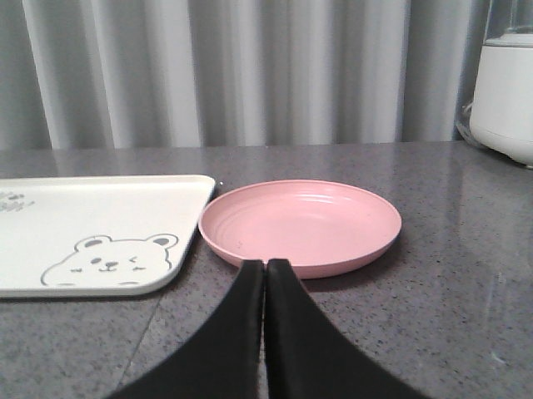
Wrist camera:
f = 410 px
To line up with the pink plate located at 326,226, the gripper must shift right.
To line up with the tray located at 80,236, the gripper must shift left.
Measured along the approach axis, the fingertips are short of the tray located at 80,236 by 29cm.
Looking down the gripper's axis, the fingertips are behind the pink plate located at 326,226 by 28cm.
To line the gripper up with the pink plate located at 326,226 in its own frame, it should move 7cm right and 12cm down.
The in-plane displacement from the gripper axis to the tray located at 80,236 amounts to 19cm left and 13cm down.
